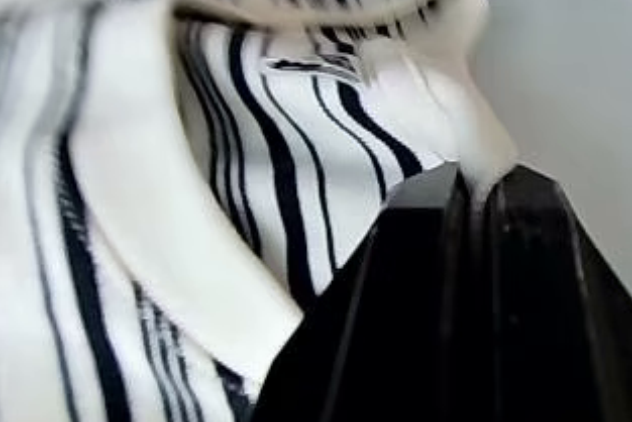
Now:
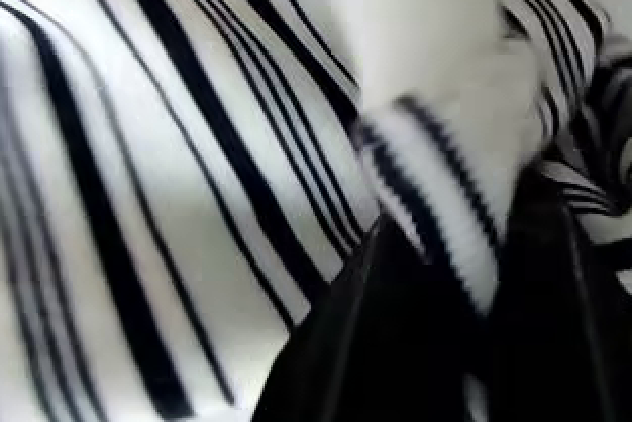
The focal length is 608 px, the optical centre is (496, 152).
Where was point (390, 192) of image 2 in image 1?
moved
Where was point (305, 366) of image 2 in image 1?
on the gripper
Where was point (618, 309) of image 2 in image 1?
on the gripper
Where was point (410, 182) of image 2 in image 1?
moved
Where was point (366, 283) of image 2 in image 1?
on the gripper
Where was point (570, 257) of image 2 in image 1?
on the gripper
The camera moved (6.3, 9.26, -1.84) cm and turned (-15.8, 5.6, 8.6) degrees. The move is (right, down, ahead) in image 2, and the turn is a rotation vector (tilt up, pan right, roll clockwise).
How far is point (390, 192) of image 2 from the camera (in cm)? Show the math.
Same point in image 1: it moved, so can't triangulate
Depth by eye ≈ 7.1 cm
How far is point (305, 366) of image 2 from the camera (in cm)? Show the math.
Same point in image 1: it moves with the camera, so can't triangulate
Depth by eye ≈ 6.1 cm
